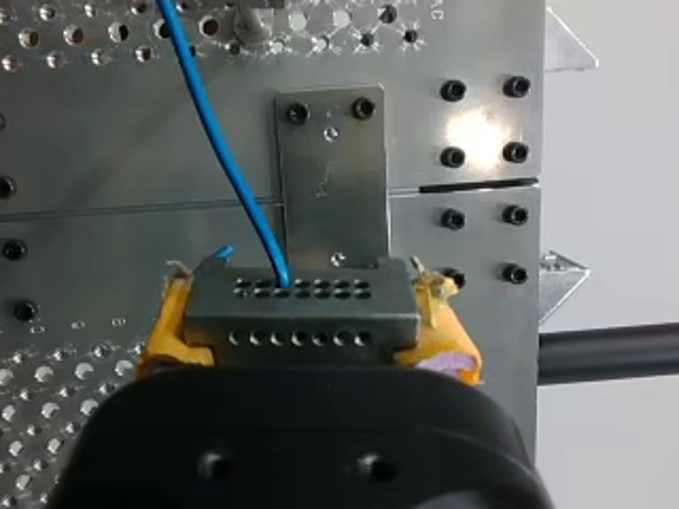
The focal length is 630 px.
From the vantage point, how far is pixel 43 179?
293 mm

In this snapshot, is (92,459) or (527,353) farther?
(527,353)

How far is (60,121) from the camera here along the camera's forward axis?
28.7 centimetres

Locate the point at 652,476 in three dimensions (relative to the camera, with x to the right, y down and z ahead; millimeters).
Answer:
(195, 138, 409)

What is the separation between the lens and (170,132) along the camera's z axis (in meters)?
0.293

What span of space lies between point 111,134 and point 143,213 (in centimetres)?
3.9

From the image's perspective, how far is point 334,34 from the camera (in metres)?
0.291

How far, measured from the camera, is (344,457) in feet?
0.243

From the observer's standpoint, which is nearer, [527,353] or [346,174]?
[346,174]

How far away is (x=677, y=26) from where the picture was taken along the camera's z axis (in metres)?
0.320

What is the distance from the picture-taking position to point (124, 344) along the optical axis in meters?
0.314

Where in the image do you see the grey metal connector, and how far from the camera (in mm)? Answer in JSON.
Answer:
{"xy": [298, 308], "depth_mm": 120}

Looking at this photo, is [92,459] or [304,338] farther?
[304,338]

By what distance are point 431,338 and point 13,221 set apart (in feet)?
0.811

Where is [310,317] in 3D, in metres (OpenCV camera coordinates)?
(-0.005, 0.012, 0.118)

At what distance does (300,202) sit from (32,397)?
170 mm

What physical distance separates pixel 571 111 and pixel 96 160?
235 mm

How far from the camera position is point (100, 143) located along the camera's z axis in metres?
0.291
